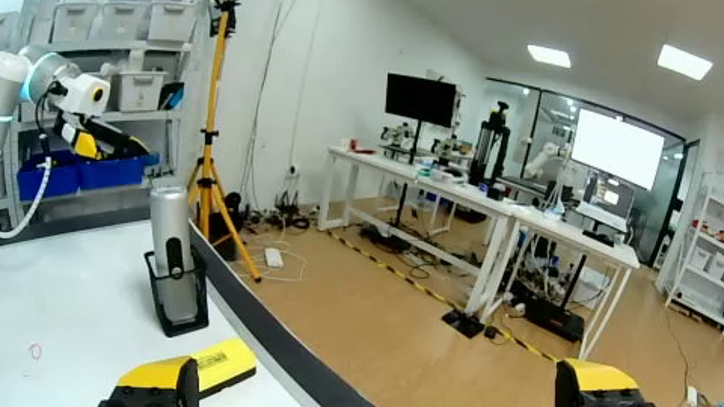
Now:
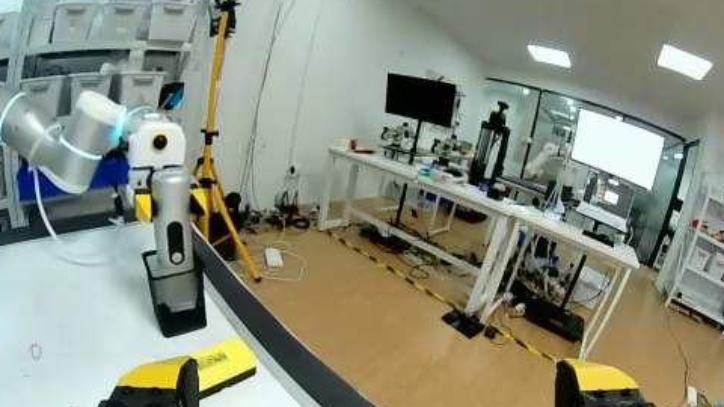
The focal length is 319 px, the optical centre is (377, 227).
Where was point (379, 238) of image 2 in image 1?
[379, 238]
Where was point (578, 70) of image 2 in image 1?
[578, 70]
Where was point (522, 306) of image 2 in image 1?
[522, 306]
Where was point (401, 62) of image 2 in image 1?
[401, 62]
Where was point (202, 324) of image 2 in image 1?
[203, 324]
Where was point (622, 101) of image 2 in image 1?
[622, 101]
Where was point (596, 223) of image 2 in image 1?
[596, 223]
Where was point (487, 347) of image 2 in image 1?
[487, 347]
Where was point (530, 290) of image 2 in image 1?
[530, 290]
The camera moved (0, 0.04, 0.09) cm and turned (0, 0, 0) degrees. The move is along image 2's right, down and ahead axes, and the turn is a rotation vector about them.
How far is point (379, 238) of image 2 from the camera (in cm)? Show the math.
In image 1: (379, 238)
Lens distortion: small
Without the rotation = (379, 238) rotated by (0, 0, 0) degrees = (379, 238)
Disparity in x = 379 - 379 = 0 px, too small to triangulate
Depth by eye ~ 284.6 cm
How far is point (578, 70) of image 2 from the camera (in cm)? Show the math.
In image 1: (578, 70)
Lens distortion: too large to triangulate
Depth by eye ~ 379.0 cm
